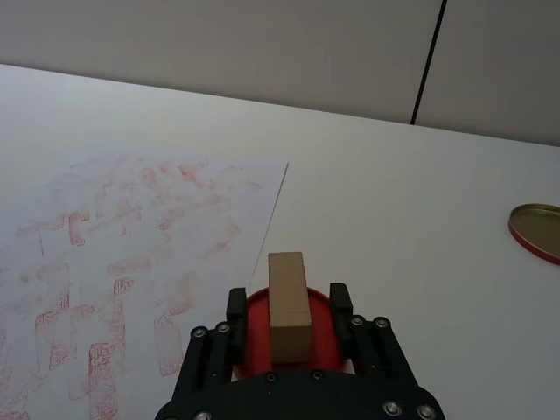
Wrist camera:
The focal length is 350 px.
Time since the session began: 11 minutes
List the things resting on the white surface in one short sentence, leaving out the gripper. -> There is a sheet of paper with red marks, a tan block on a round red container, and a round lid with a red rim.
Estimate, in the real 3D scene, the distance from the paper near (131, 227) to the stamp near (288, 302). Use cm. -> 15.3
How far is the spot at pixel (163, 69) located from the spot at pixel (134, 107), in cm? -> 7.4
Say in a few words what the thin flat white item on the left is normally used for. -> Writing, drawing or printing on.
How far back from the lens is the paper near (131, 227), in cm? -> 25.6
So how far away from us is the spot at pixel (34, 200) in this picture, in cm? -> 27.5
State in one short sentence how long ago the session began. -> The session began 11 minutes ago.
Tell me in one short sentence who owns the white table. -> I can't tell from the photo who owns the table.
